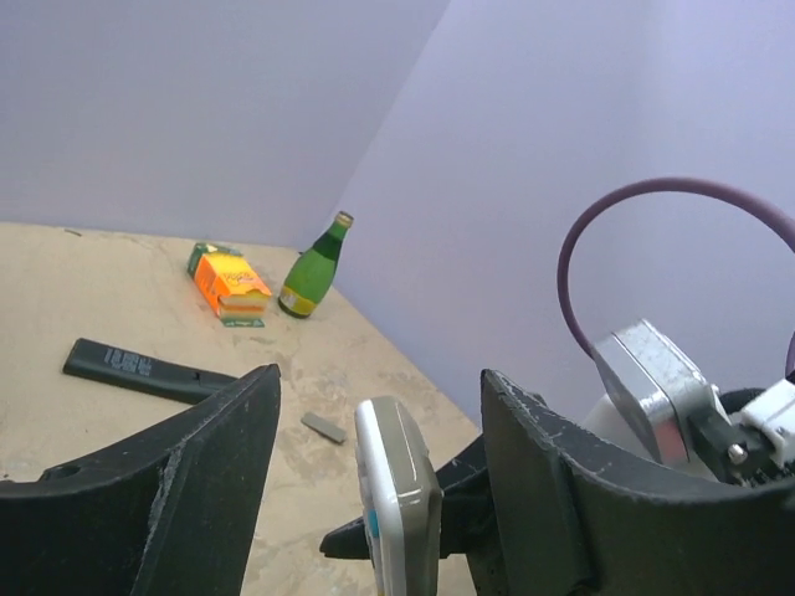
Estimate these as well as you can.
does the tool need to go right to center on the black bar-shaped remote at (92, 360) no
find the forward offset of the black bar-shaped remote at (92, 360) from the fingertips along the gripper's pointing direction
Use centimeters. 19.1 centimeters
